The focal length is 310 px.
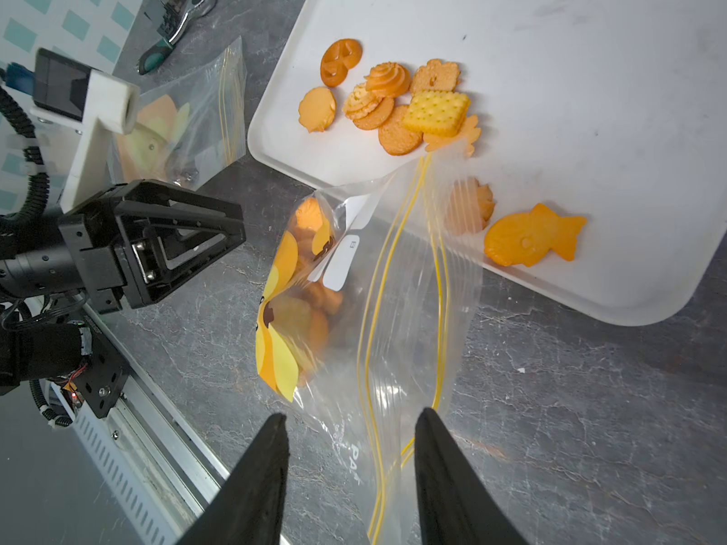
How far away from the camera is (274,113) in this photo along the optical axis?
0.33m

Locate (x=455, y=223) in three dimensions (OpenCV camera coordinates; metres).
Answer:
(0.070, -0.036, 0.239)

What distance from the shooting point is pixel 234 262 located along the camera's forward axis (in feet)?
1.08

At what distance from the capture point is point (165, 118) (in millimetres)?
393

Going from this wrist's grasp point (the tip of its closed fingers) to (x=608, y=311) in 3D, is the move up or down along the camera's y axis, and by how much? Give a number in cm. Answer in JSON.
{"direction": "up", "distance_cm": 2.4}

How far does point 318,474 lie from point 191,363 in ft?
0.59

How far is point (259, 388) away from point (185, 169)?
26.9cm

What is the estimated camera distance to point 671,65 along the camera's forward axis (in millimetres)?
215

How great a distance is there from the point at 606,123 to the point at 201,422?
1.419ft

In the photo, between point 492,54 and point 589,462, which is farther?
point 492,54

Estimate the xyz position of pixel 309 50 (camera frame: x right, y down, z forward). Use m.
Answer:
(-0.060, -0.228, 0.326)

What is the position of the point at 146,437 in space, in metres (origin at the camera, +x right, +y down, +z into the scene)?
(-0.251, 0.176, 0.342)

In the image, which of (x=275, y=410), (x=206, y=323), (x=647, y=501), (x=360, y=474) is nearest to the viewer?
(x=647, y=501)

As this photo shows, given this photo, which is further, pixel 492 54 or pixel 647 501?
pixel 492 54

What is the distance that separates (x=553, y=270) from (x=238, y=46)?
415 mm

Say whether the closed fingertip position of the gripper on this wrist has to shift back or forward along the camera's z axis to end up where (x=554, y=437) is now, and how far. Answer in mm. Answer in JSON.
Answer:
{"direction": "forward", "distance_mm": 120}

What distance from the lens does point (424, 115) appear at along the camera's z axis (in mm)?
250

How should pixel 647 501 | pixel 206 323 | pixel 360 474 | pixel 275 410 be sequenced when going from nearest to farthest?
pixel 647 501 < pixel 360 474 < pixel 275 410 < pixel 206 323

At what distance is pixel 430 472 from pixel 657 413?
0.659ft

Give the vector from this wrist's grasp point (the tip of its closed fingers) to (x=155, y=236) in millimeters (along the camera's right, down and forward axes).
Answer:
(-139, -71, 106)

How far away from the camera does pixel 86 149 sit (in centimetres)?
17.9

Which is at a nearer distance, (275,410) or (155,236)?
(155,236)

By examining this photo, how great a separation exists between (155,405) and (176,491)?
8.9 cm

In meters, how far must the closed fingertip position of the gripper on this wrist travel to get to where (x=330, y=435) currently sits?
0.18

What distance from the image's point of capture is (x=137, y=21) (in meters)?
0.47

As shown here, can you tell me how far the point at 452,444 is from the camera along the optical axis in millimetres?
83

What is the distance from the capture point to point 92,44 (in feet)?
1.62
